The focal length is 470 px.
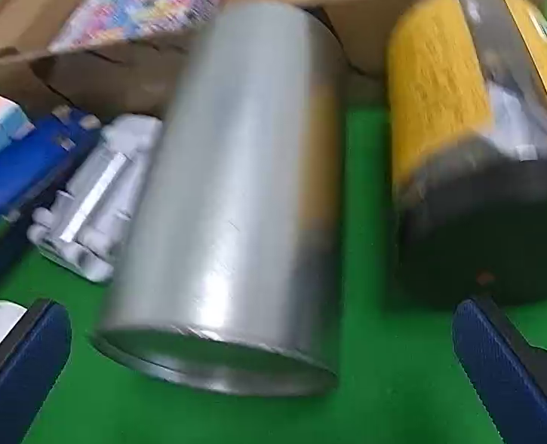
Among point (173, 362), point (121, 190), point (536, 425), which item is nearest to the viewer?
point (536, 425)

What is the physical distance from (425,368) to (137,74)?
244 millimetres

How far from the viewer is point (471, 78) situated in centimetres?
15.8

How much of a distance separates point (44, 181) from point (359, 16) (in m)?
0.224

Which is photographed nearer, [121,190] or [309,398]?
[309,398]

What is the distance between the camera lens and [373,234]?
23.4 centimetres

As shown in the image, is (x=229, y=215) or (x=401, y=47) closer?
(x=229, y=215)

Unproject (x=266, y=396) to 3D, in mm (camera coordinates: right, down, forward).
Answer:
(-3, 80, 203)

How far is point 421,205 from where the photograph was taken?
0.152 m

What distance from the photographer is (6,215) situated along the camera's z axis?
271 millimetres

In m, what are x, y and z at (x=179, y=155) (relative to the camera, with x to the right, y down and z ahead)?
(-0.038, -0.027, 0.186)

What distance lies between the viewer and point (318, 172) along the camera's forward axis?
0.630 ft

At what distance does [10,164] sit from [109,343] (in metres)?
0.183

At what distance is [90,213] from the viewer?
27.1 centimetres

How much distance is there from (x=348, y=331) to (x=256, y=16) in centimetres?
16.2

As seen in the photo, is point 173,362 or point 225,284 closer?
point 225,284

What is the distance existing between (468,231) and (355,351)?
85mm

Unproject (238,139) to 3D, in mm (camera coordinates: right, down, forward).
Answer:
(-14, -33, 183)

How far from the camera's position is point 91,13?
366 millimetres

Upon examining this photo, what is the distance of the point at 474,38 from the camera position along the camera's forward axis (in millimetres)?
166

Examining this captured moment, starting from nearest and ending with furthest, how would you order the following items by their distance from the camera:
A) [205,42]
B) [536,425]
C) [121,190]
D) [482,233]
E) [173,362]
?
[536,425], [482,233], [173,362], [205,42], [121,190]

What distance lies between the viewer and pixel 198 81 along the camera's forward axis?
0.208 meters

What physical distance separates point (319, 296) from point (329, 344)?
0.018 metres
